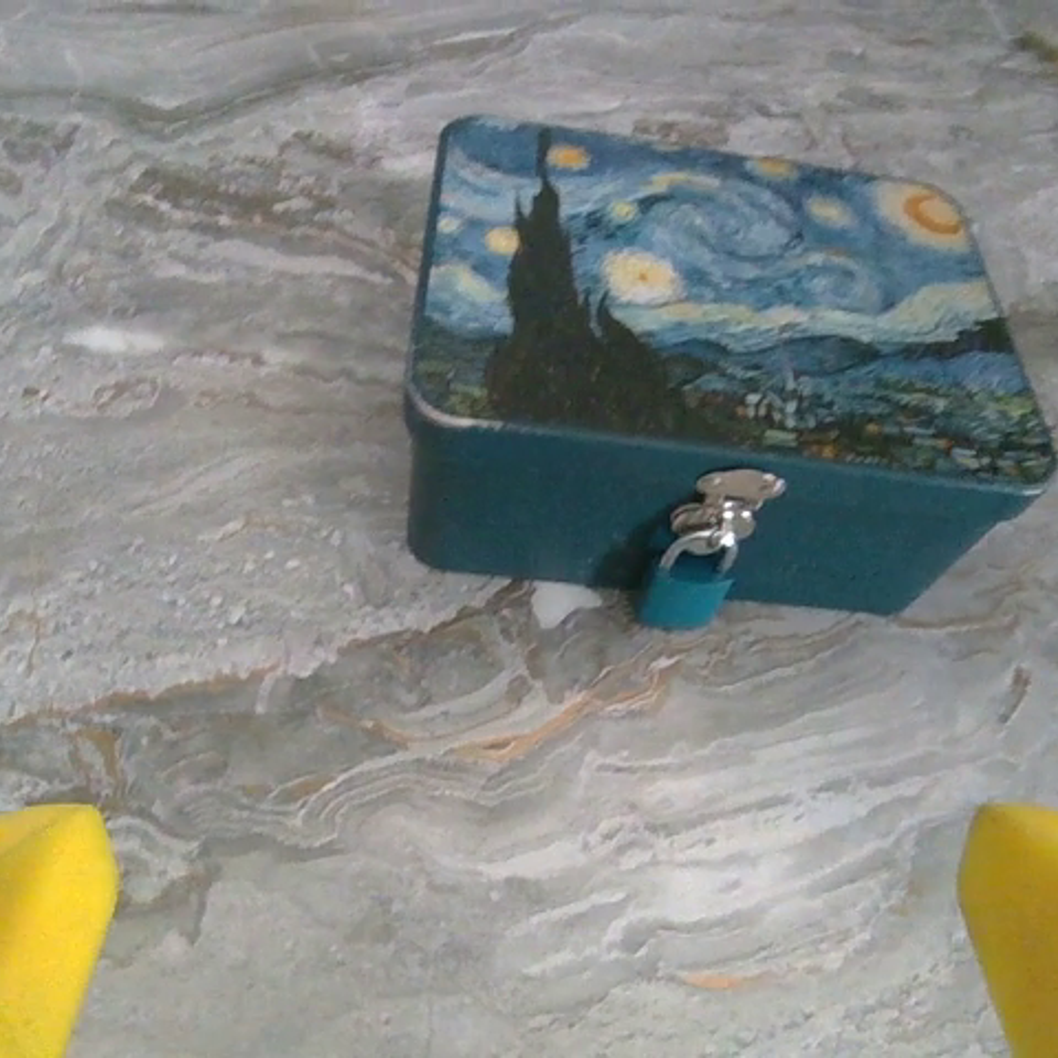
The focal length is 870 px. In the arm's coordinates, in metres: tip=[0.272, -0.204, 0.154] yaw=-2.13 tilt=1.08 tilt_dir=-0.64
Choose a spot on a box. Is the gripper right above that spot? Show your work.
Box: pixel (646, 318)
Spot straight below the gripper: (450, 1013)
Offset right in the picture ≈ 0.039 m
Offset up in the picture ≈ 0.158 m
Picture right, in the arm's axes = (cos(yaw), sin(yaw)) = (cos(-2.13), sin(-2.13)) = (-0.531, -0.848)
Picture up, in the arm's axes = (-sin(yaw), cos(yaw)) = (0.848, -0.531)
Move = offset right × picture right + offset up × picture up = 0.039 × (-0.531, -0.848) + 0.158 × (0.848, -0.531) = (0.113, -0.117) m
Goal = tip + move = (0.272, -0.204) + (0.113, -0.117) = (0.385, -0.321) m
Length of the move = √(0.113² + (-0.117)²) = 0.163 m
Lined up (within 0.02 m)? 0.163 ≥ 0.02, so no
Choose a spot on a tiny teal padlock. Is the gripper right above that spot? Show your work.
Tiny teal padlock: pixel (691, 578)
Spot straight below the gripper: (450, 1013)
Offset right in the picture ≈ 0.061 m
Offset up in the picture ≈ 0.109 m
Picture right, in the arm's axes = (cos(yaw), sin(yaw)) = (cos(-2.13), sin(-2.13)) = (-0.531, -0.848)
Picture up, in the arm's axes = (-sin(yaw), cos(yaw)) = (0.848, -0.531)
Move = offset right × picture right + offset up × picture up = 0.061 × (-0.531, -0.848) + 0.109 × (0.848, -0.531) = (0.060, -0.110) m
Goal = tip + move = (0.272, -0.204) + (0.060, -0.110) = (0.332, -0.314) m
Length of the move = √(0.060² + (-0.110)²) = 0.125 m
Lined up (within 0.02 m)? 0.125 ≥ 0.02, so no
